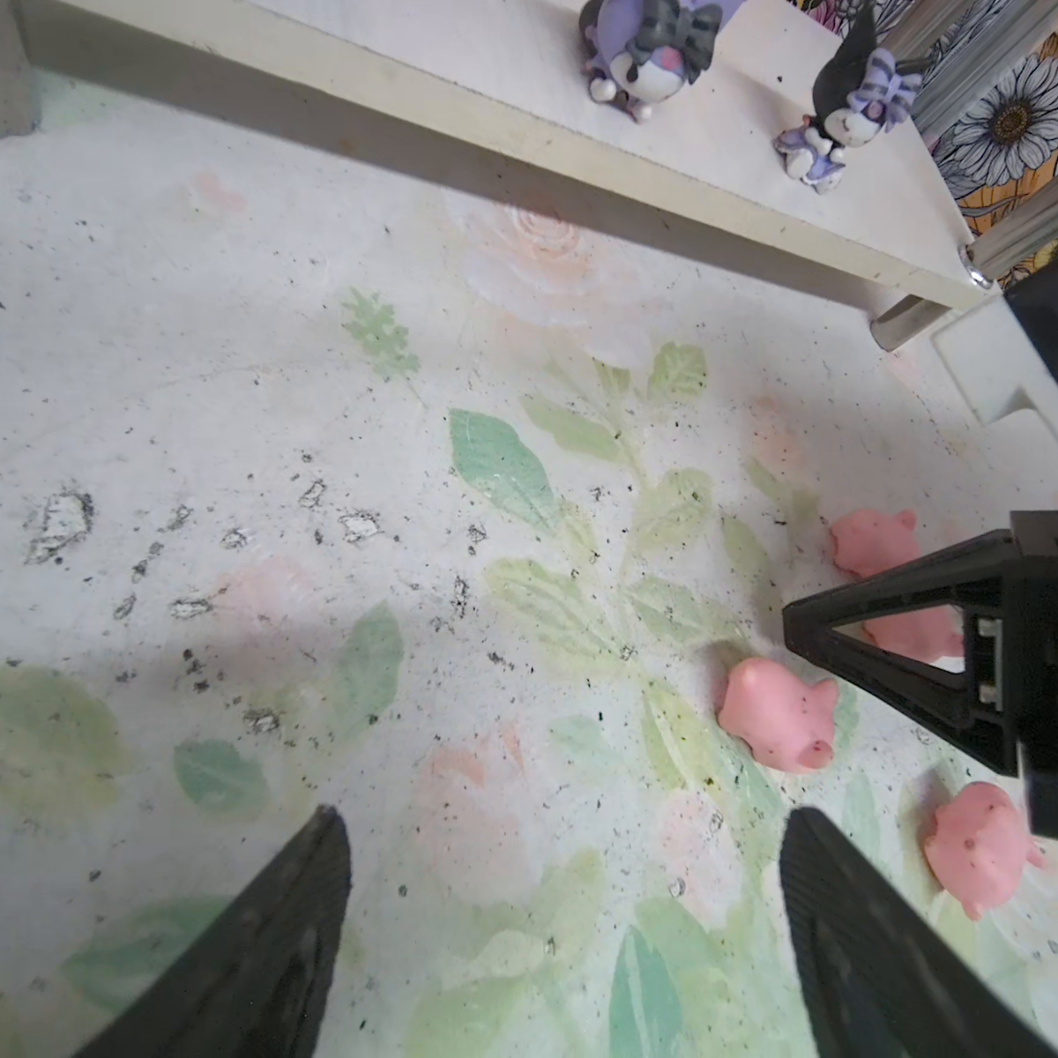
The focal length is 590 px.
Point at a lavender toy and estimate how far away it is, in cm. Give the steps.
Pixel: (866, 97)
Endpoints: (815, 80), (889, 129)
Apparent span = √((889 − 815)² + (129 − 80)²) = 89 px
Physical span ≈ 3.8 cm
Depth = focal length × physical span ÷ apparent span = 590 × 3.8 ÷ 89 = 25.2 cm
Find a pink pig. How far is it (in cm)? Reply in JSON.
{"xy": [977, 850], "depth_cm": 23.3}
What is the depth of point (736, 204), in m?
0.247
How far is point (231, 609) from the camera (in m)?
0.155
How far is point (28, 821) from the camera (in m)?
0.123
